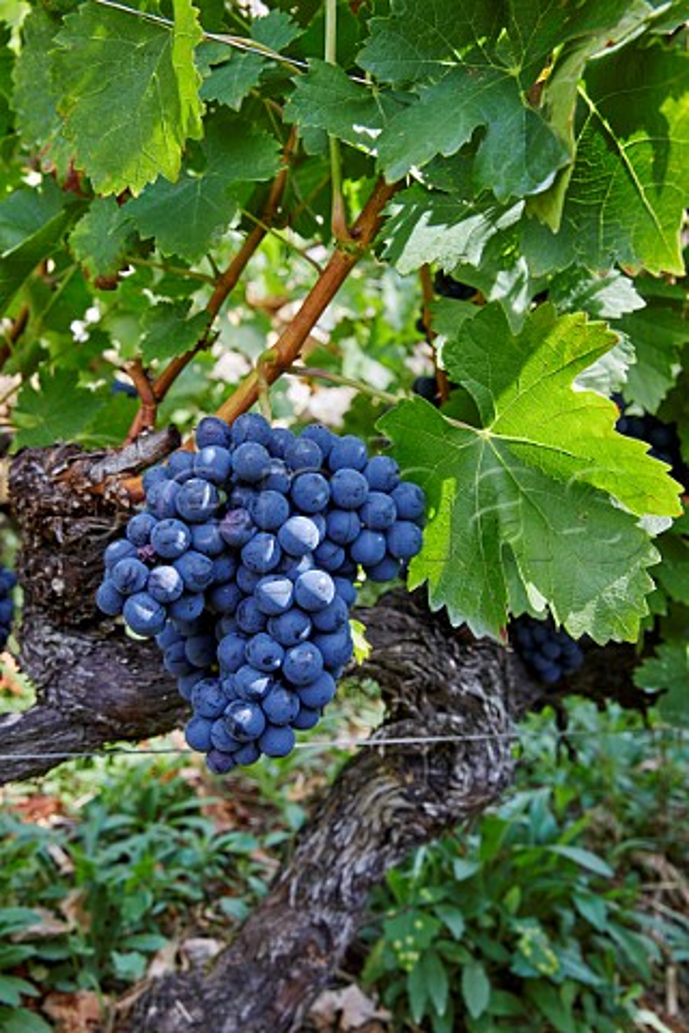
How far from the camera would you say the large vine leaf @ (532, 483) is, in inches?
Roughly 25.9 inches.
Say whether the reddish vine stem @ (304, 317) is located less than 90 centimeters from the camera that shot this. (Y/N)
Y.
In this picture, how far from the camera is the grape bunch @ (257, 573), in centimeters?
Roughly 60.5 centimeters.
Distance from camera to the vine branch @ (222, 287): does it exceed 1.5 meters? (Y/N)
N.
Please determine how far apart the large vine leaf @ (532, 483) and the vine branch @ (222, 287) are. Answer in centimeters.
Roughly 21.3 centimeters.
